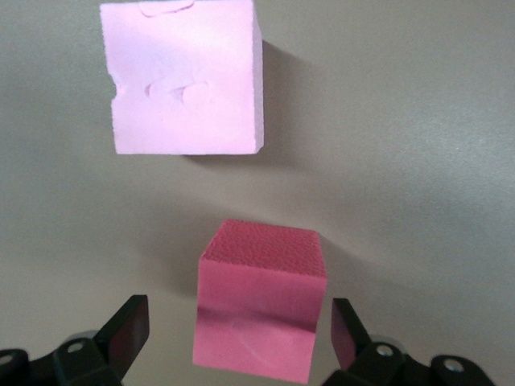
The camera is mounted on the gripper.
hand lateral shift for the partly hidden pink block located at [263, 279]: Right by 1.2 cm.
